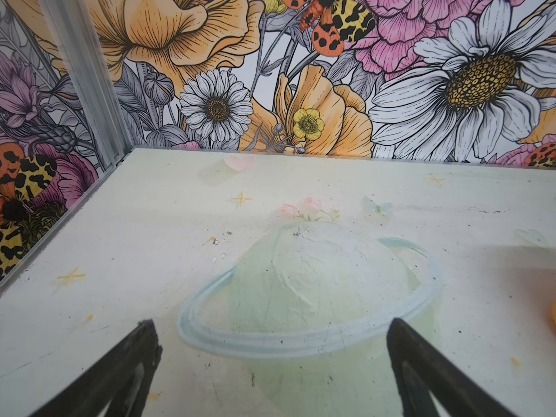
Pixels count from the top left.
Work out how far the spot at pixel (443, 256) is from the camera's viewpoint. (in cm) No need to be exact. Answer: I'd say 28 centimeters.
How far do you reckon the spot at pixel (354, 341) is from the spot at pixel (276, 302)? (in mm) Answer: It's about 74 millimeters.
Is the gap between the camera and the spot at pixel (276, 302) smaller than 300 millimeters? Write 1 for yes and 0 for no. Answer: 1
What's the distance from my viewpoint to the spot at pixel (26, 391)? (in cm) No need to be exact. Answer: The depth is 17 centimeters.
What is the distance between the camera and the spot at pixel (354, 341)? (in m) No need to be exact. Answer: It's about 0.21 meters away.
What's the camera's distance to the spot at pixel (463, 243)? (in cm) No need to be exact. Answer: Roughly 30 centimeters from the viewpoint.
